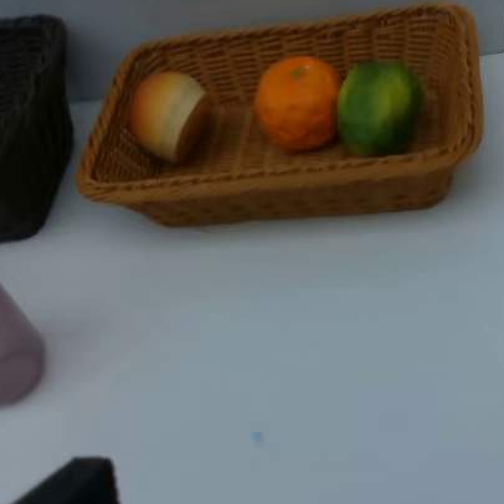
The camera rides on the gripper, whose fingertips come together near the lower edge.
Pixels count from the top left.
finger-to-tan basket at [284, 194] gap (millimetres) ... 445
